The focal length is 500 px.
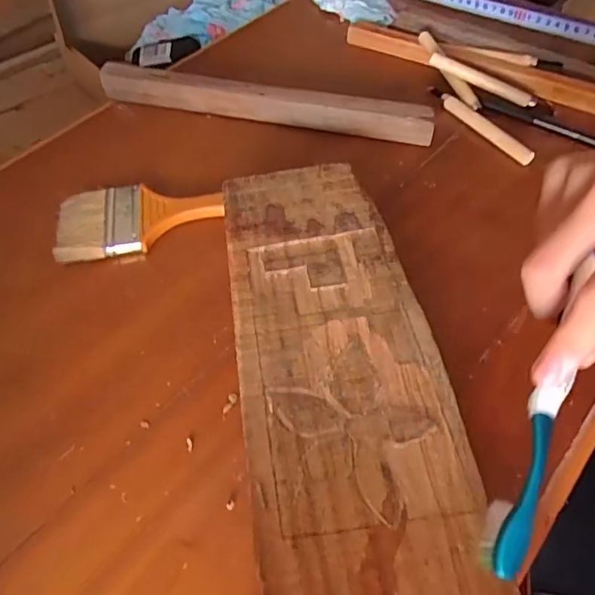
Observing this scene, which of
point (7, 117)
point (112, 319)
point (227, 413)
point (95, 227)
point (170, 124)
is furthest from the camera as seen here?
point (7, 117)

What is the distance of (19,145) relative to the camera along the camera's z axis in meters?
0.684

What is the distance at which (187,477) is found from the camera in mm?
289

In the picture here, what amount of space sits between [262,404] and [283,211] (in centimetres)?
14.5

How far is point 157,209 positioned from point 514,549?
0.329 metres

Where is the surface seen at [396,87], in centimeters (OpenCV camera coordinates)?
(10.1, -21.4, 51.1)

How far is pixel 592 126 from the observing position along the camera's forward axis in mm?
461

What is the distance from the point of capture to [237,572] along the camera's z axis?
261mm

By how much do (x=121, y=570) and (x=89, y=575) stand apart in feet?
0.055

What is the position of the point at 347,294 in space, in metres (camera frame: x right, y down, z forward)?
(0.031, -0.002, 0.312)

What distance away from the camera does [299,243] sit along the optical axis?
33.6 cm

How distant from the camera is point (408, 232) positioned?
1.291ft

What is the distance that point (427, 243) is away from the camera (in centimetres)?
38.8

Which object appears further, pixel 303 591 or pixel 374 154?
pixel 374 154

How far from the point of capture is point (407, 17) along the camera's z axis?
1.763 ft

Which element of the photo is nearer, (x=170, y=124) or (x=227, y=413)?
(x=227, y=413)

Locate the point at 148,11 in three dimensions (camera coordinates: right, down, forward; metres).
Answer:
(-0.252, -0.483, 0.849)

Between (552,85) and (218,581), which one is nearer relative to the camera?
(218,581)

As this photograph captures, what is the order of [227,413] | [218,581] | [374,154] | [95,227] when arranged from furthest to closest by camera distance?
[374,154] > [95,227] > [227,413] > [218,581]

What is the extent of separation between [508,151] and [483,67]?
0.108 meters

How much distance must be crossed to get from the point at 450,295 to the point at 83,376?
0.257 metres

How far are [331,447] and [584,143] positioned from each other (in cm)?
35.6

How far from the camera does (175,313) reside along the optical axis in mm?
356
